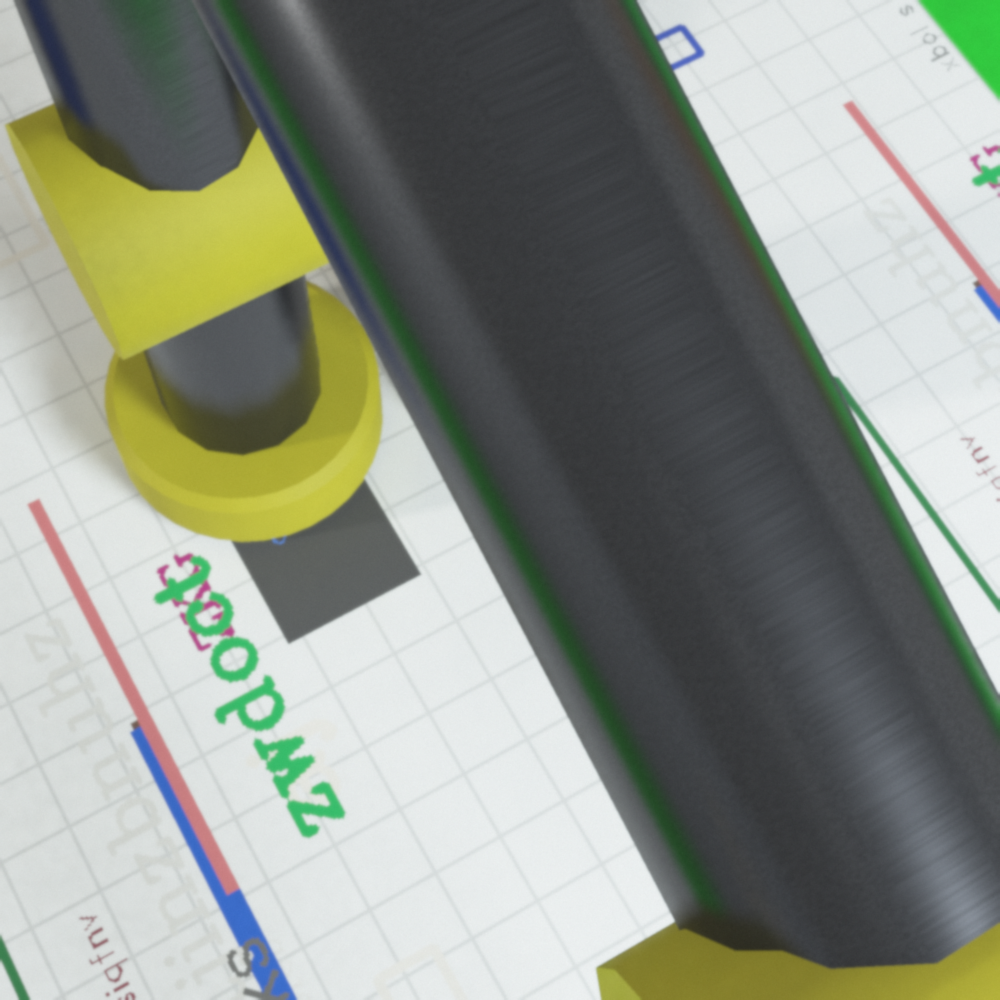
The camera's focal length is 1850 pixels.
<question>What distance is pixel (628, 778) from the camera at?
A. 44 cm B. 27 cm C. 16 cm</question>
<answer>B</answer>
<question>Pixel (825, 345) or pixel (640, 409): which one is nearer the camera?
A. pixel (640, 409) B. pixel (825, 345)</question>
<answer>A</answer>
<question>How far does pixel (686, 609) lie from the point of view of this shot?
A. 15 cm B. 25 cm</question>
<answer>B</answer>
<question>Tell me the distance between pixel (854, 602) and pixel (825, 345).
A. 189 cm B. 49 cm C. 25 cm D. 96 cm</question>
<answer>B</answer>
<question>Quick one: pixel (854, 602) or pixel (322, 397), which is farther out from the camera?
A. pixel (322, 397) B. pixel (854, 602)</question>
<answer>A</answer>
